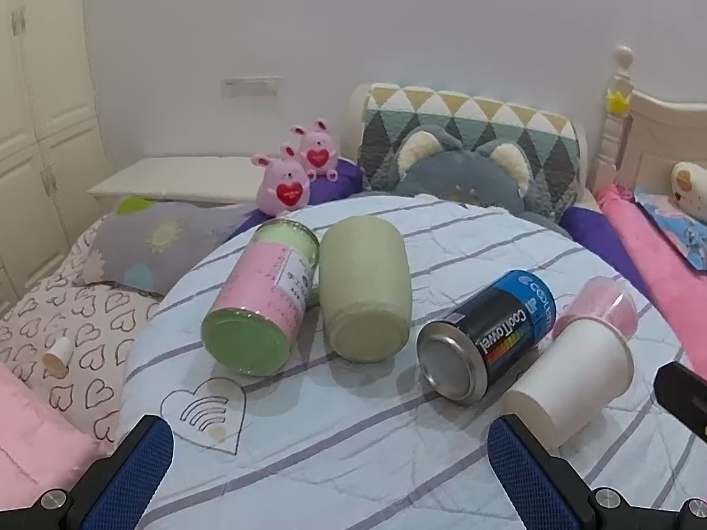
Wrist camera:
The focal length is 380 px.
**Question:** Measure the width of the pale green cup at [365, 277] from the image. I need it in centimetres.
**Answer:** ~7 centimetres.

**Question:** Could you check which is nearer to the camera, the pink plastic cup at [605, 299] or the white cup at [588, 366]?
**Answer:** The white cup.

